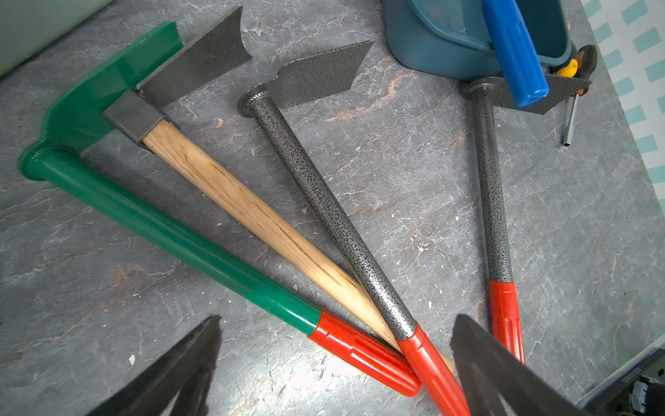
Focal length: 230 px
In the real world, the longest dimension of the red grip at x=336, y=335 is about one hundred six millimetres.
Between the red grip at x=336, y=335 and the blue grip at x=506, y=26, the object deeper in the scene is the blue grip.
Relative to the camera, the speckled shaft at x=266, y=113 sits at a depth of one hundred ninety-four millimetres.
